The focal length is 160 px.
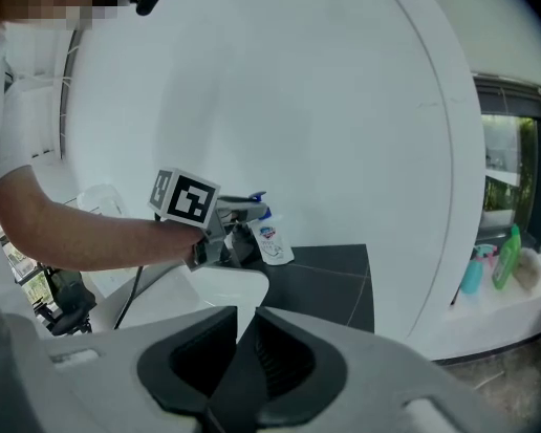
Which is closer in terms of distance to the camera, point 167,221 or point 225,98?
point 167,221

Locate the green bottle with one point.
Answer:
[507, 257]

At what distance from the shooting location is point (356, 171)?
31.1 centimetres

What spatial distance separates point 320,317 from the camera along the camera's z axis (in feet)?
0.692

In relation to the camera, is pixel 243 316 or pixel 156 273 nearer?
pixel 243 316

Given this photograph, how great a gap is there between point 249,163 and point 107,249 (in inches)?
13.41

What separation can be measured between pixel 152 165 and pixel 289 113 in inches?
21.45

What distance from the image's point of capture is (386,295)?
0.369 m

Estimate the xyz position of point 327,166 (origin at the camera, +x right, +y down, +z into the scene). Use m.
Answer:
(0.122, -0.106, 0.328)

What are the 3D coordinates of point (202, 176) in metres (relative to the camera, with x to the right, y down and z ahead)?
(-0.204, -0.125, 0.451)

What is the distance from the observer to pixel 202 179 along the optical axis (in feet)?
0.638

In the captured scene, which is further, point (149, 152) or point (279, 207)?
point (149, 152)

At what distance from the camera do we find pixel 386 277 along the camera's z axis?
1.180 ft

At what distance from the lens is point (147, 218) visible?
68.4 centimetres

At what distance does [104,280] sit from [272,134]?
169.6cm

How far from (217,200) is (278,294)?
8.02 inches

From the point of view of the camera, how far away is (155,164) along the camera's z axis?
1.655 feet

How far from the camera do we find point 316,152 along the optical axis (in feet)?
1.069

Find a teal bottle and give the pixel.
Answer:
[473, 267]

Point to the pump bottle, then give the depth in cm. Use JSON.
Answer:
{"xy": [271, 241], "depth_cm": 34.4}
